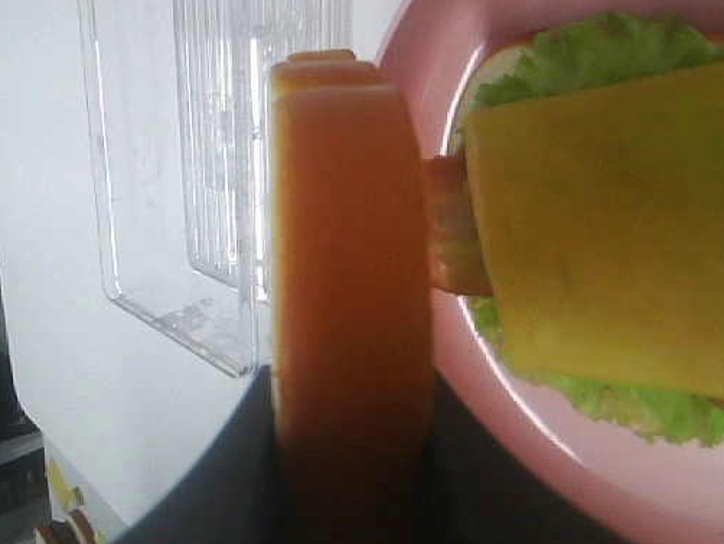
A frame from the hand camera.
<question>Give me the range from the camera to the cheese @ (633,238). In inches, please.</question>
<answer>7.4 inches</answer>
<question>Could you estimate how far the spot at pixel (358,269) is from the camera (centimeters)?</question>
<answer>8.4 centimeters</answer>
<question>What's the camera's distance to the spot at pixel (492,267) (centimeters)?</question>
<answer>22.3 centimeters</answer>
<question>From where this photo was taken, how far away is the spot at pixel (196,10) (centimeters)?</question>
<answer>36.1 centimeters</answer>
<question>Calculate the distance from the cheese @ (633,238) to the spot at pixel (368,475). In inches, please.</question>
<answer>4.9 inches</answer>
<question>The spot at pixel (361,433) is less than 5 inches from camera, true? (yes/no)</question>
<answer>Yes</answer>
